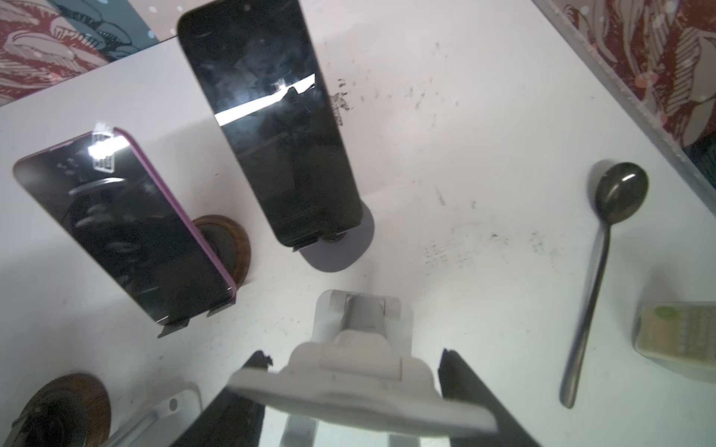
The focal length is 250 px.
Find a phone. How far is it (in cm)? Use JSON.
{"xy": [244, 41], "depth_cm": 14.1}
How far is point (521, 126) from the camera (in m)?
0.276
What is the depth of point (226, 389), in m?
0.071
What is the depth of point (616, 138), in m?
0.261
